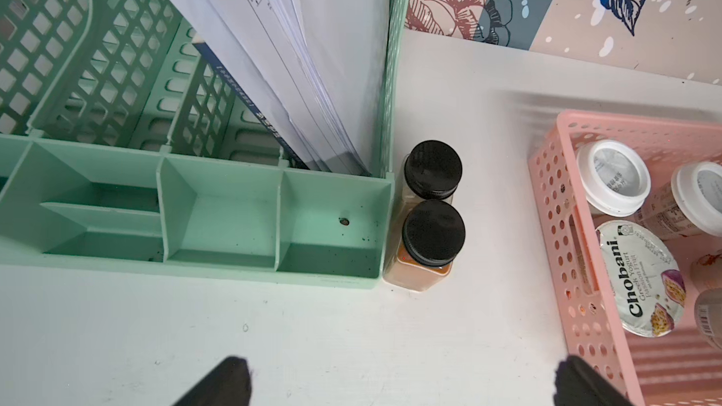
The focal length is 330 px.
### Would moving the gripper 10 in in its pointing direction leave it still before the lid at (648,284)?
no

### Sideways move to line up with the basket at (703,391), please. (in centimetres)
Should be 28.9 cm right.

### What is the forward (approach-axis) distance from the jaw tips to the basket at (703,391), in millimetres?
137 mm along the approach axis.

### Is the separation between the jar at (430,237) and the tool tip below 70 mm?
no

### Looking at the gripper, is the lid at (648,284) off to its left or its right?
Right.

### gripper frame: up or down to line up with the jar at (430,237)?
Shift down.

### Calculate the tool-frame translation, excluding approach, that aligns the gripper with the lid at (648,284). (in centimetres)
You'd move 21.8 cm right and 12.3 cm down.

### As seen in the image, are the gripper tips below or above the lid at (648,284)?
The gripper tips appear below the lid at (648,284) in the image.

